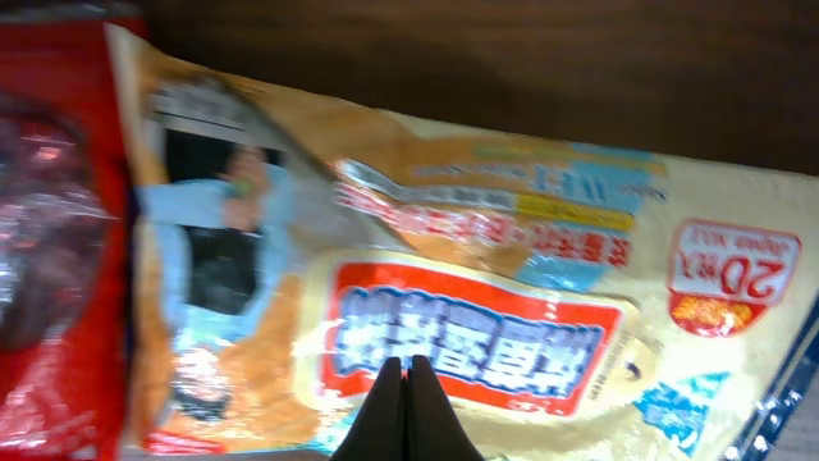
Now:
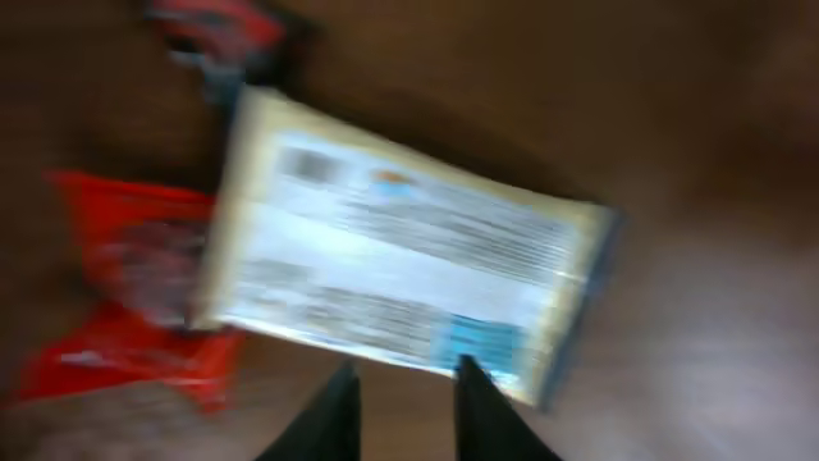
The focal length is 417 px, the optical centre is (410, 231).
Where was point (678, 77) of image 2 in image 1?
out of view
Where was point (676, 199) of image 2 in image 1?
out of view
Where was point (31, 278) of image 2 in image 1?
out of view
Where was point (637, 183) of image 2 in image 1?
out of view
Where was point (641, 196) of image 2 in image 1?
out of view
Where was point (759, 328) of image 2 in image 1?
out of view
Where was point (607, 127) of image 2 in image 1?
out of view
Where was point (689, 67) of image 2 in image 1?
out of view
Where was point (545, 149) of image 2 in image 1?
[664, 38]
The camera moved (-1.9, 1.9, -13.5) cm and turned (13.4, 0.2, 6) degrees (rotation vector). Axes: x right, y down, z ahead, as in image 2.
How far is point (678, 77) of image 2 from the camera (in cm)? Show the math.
Match in image 1: out of view, so can't triangulate
Depth: about 25.3 cm
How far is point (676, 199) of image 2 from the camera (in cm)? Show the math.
Match in image 1: out of view, so can't triangulate
Depth: about 26.3 cm
